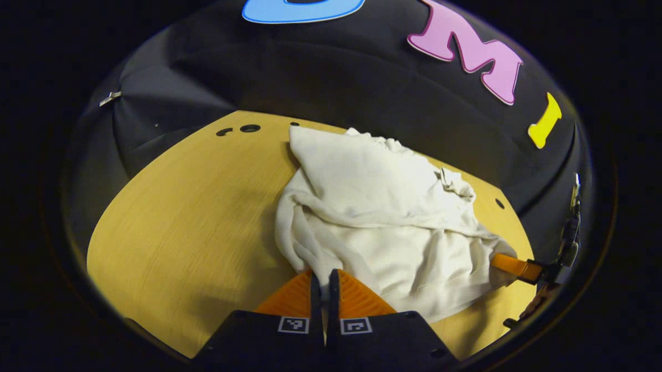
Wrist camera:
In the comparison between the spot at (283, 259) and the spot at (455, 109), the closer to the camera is the spot at (283, 259).
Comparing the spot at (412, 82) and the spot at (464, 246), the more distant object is the spot at (412, 82).
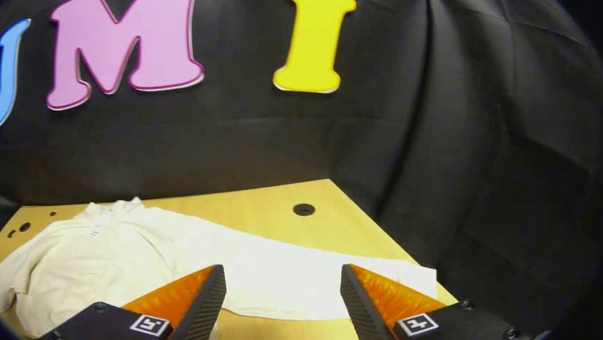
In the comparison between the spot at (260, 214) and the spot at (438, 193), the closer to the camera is the spot at (260, 214).
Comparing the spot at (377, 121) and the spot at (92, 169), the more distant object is the spot at (377, 121).
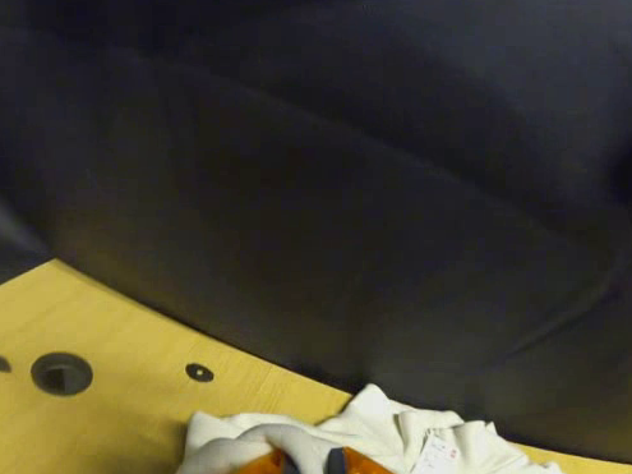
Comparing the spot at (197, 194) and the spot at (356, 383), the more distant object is the spot at (356, 383).
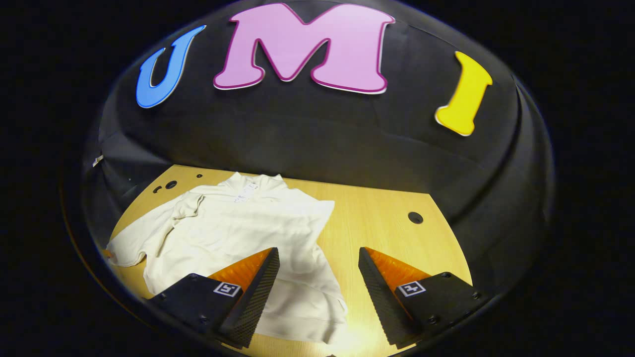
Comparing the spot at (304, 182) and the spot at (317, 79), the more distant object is the spot at (304, 182).
